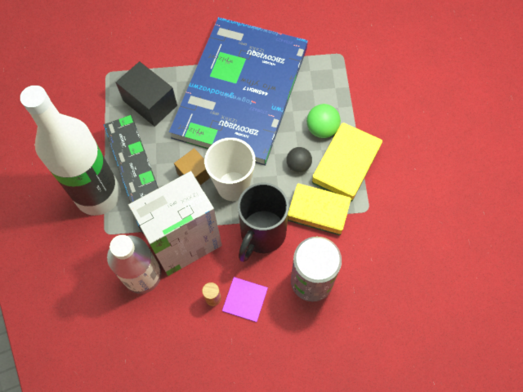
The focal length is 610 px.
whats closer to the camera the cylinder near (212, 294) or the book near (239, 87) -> The cylinder sits closer.
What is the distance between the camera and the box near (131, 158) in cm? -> Looks like 98.6 centimetres.
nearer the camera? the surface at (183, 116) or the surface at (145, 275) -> The surface at (145, 275), by the look of it.
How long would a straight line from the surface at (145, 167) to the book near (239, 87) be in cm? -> Looks like 21.7 centimetres.
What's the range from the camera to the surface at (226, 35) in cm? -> That's 109.6 centimetres.
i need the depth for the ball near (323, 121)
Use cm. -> 99.3 centimetres from the camera.
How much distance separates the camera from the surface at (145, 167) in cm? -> It's 98.0 centimetres away.
